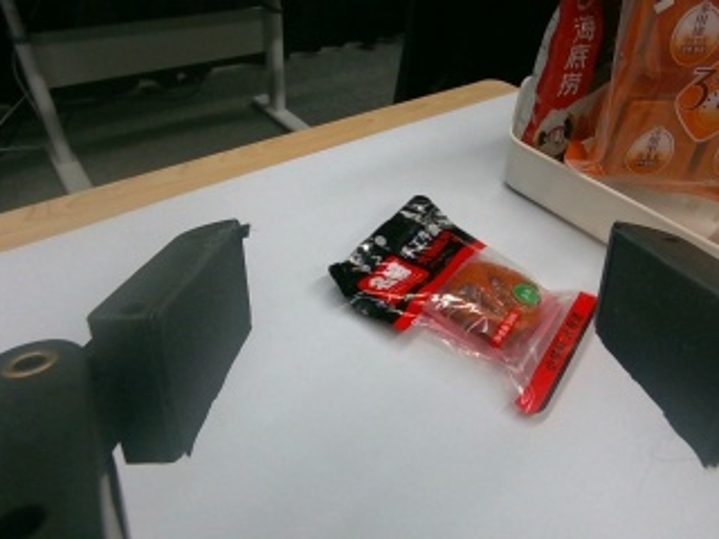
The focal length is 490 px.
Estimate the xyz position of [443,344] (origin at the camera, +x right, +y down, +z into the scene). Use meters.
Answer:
(0.052, 0.046, 0.296)

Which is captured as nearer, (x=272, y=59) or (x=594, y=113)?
(x=594, y=113)

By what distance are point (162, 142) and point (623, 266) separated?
188.9cm

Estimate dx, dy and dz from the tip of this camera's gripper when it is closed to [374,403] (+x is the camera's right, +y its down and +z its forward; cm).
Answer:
(-0.4, 7.7, 15.9)

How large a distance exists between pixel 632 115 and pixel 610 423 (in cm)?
22.3

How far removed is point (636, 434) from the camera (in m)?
0.259

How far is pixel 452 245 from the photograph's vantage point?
35.2 cm

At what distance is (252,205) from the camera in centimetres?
39.2

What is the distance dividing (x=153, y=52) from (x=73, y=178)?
0.477 meters

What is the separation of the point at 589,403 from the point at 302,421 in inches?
6.43

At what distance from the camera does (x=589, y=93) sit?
1.232 ft

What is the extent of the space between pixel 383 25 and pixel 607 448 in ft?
9.032

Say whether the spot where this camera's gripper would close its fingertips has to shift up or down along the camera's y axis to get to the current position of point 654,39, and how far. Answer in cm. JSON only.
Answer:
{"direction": "up", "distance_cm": 14.8}

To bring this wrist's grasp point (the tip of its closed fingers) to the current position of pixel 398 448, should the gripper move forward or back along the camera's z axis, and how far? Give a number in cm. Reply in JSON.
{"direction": "forward", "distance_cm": 13.9}

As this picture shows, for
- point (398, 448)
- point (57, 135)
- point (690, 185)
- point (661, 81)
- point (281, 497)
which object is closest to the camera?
point (281, 497)

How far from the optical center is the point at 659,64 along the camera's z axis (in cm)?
31.6

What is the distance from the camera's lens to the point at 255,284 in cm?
32.8

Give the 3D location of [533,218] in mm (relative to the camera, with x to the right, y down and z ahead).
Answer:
(149, -43, 406)

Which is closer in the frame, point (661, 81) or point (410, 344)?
point (410, 344)

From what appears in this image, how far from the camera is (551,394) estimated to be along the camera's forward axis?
0.266m

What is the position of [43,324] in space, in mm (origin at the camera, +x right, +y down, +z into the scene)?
(-181, 32, 292)

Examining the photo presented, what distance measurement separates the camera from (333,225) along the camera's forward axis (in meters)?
0.382

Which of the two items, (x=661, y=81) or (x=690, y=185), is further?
(x=690, y=185)

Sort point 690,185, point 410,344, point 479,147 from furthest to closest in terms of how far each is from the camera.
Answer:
point 479,147
point 690,185
point 410,344

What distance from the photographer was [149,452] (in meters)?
0.079

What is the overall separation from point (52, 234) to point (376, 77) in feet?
7.263

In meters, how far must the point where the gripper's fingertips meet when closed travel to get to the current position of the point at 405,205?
0.266
